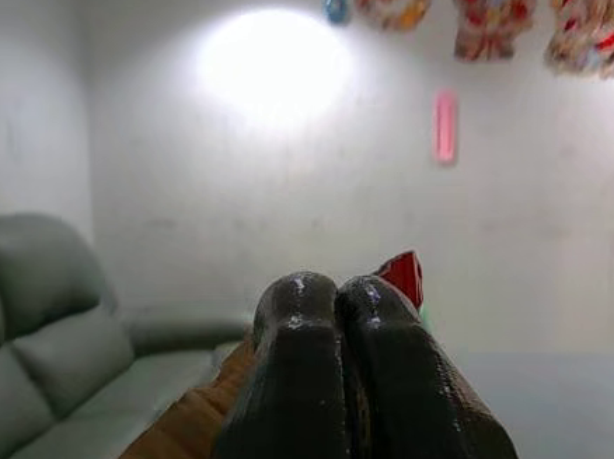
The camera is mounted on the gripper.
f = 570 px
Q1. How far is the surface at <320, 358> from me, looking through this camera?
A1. around 0.068 metres

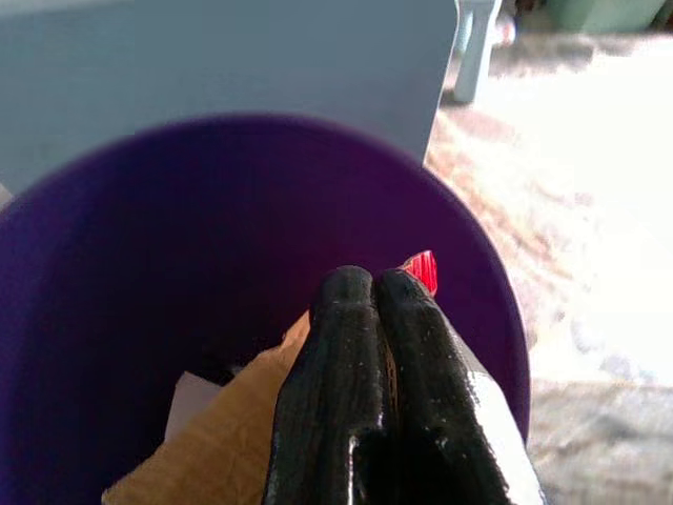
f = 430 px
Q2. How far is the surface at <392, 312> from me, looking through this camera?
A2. around 0.074 metres

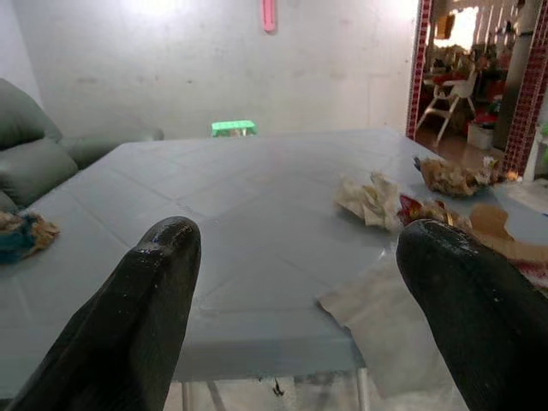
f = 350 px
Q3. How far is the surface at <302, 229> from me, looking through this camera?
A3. around 0.435 metres

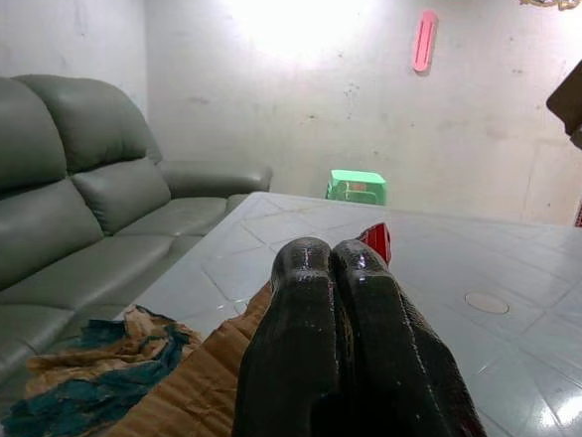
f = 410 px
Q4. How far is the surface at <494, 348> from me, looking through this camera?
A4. around 0.373 metres

